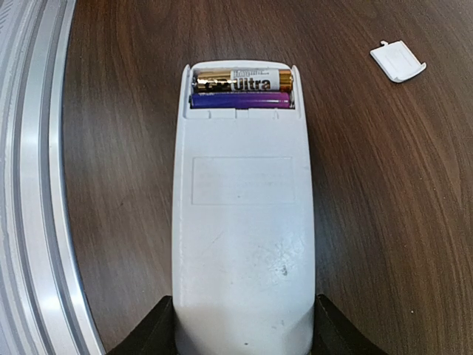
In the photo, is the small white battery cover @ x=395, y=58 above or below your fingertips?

above

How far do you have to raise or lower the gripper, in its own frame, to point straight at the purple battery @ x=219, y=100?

0.075 m up

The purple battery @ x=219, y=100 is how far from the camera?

approx. 0.101 m

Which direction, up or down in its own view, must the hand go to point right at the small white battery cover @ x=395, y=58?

up

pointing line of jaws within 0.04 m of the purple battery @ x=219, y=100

no

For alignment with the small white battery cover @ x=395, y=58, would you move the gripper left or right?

right

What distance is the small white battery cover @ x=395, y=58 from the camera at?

approx. 0.166 m

